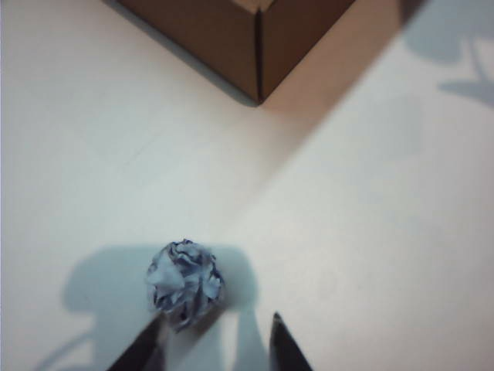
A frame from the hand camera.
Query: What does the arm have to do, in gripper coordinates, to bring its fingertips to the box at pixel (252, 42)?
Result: right 0.8 cm, up 6.2 cm, forward 8.3 cm
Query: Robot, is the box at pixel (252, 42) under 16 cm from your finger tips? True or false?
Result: true
